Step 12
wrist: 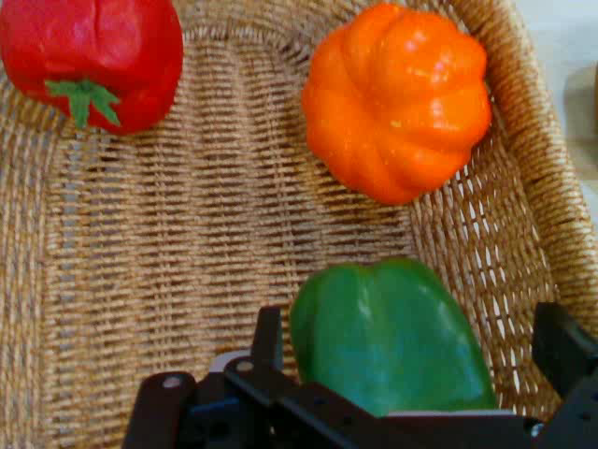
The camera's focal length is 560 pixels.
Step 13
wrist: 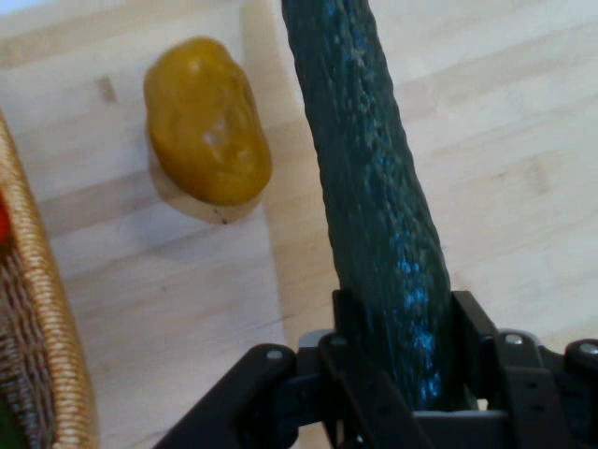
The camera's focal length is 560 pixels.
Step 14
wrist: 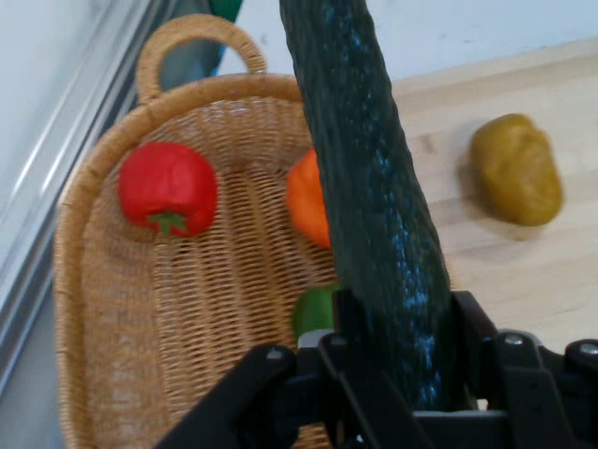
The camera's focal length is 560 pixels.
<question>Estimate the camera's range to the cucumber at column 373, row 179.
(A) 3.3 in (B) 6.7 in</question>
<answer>B</answer>
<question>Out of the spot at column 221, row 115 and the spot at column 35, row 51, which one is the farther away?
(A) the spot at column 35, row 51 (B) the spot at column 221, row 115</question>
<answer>A</answer>
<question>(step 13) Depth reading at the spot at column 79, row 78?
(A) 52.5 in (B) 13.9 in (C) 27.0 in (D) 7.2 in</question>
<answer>B</answer>
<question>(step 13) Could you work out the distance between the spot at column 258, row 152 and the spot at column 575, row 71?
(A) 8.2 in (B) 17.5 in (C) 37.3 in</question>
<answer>A</answer>
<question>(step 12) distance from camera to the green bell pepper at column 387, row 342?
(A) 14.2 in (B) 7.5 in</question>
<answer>B</answer>
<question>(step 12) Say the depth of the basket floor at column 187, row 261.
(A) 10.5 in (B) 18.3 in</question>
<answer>A</answer>
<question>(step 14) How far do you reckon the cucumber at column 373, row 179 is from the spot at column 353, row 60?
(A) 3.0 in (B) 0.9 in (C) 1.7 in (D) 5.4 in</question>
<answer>C</answer>
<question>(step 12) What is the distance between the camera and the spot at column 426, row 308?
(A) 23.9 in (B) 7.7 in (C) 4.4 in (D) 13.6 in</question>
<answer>B</answer>
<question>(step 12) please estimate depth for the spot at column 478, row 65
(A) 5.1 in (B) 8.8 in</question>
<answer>B</answer>
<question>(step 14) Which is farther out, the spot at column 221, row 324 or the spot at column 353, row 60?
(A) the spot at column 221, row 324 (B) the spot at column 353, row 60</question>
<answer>A</answer>
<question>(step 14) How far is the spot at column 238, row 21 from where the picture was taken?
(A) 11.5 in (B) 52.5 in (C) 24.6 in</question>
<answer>C</answer>
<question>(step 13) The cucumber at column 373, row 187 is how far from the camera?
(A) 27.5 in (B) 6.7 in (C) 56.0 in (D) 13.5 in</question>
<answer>B</answer>
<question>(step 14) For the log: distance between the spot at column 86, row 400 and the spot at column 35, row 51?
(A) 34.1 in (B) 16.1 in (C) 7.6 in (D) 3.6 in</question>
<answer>B</answer>
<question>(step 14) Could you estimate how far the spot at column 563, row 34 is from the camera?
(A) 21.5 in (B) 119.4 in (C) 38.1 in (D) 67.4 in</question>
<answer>A</answer>
